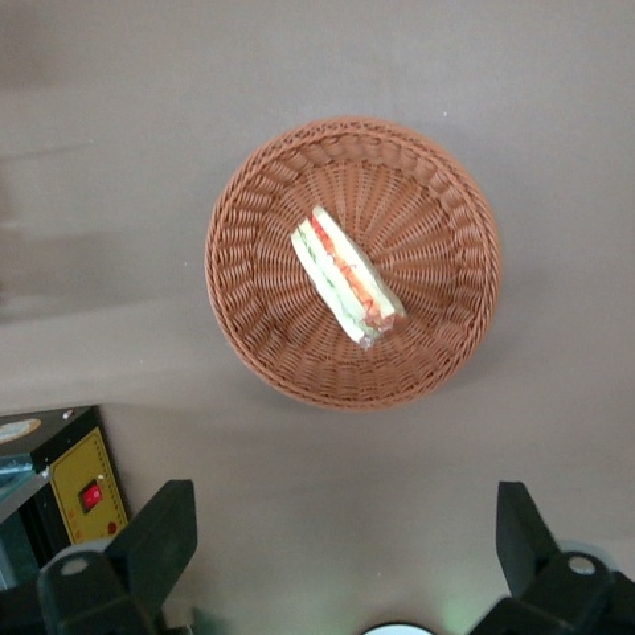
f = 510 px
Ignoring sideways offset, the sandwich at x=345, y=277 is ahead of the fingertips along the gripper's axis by 32.1 cm.
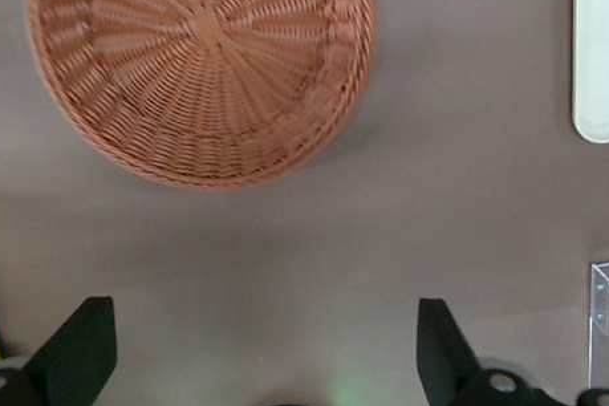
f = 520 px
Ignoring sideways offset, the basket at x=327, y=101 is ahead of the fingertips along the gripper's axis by 31.7 cm.
